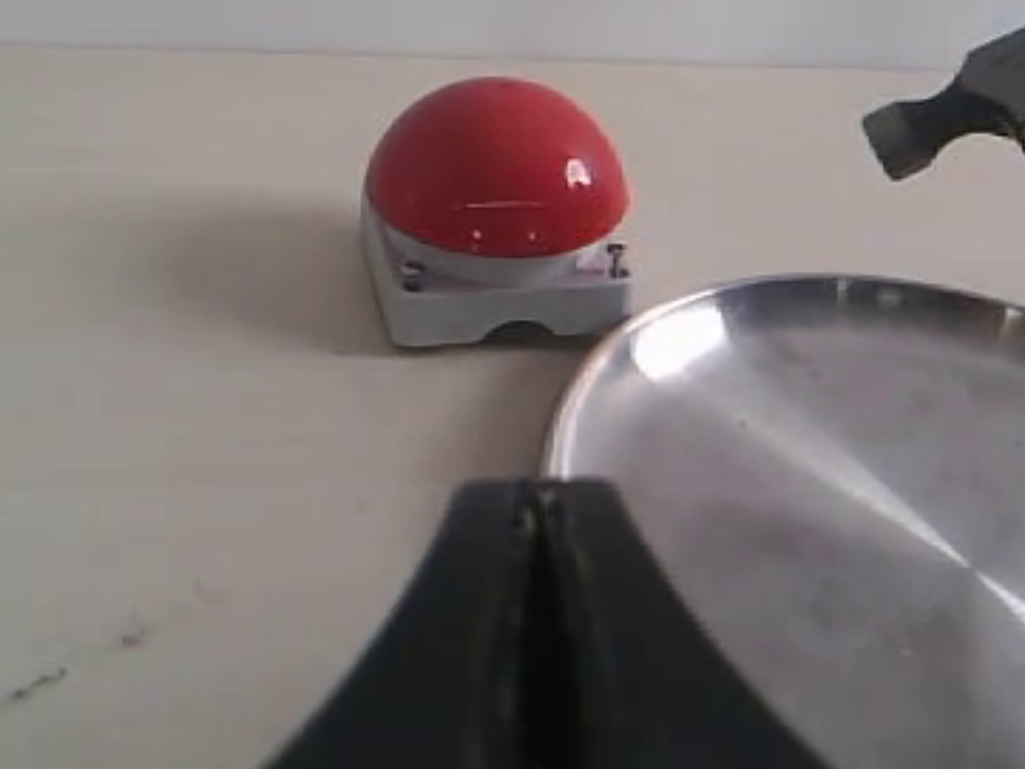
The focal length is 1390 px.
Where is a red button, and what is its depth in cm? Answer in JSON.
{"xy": [495, 168], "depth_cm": 46.1}
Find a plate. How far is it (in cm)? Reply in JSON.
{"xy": [958, 560], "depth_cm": 41.2}
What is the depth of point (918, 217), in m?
0.596
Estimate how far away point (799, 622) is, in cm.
37.9
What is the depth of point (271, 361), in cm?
45.1
